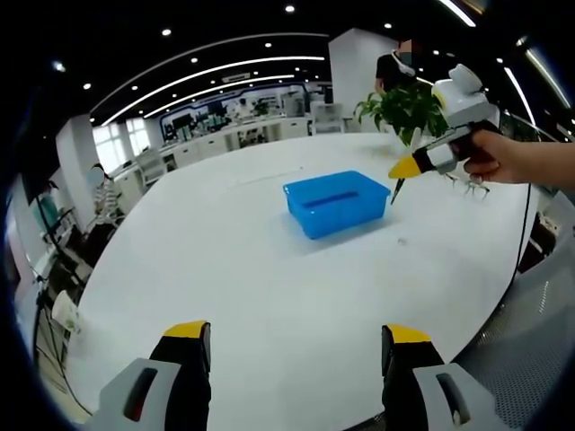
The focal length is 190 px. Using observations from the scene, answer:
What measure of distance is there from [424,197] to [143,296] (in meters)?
0.62

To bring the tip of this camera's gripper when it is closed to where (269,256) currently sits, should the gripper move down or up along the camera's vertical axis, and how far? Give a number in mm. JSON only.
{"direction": "up", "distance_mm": 25}

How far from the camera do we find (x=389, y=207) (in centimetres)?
35.4

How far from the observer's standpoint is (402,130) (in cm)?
54.6

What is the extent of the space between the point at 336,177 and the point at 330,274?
0.22 m

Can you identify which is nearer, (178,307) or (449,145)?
(449,145)

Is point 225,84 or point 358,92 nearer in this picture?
point 358,92

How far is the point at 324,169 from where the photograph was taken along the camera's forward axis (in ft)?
1.80

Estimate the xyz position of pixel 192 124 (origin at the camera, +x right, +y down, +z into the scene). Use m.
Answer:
(-2.936, -3.071, 4.052)

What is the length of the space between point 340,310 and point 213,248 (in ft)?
0.76

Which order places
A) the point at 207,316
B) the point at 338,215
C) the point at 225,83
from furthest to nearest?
the point at 225,83, the point at 338,215, the point at 207,316

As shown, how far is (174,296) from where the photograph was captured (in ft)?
0.75

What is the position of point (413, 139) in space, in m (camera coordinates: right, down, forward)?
(0.427, -0.348, 0.540)

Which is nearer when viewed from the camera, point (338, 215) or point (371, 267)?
point (371, 267)

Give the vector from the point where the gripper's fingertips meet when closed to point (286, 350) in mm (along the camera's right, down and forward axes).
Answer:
(-15, 61, 53)

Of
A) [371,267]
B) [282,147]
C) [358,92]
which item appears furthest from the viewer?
[358,92]

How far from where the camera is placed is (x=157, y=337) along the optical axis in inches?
6.84

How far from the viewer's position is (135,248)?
1.097ft

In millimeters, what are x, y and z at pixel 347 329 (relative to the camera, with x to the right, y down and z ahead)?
(53, 102, 181)

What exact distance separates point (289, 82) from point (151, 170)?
4.33 metres

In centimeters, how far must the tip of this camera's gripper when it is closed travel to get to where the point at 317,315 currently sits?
9.1

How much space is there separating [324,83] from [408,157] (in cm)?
585.4

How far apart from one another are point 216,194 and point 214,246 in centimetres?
23.8

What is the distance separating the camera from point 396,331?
0.272 ft

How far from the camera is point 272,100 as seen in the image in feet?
13.91

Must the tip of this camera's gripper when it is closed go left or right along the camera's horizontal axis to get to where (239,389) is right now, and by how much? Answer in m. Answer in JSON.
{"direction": "left", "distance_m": 0.061}

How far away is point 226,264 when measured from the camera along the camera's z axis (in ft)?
0.90
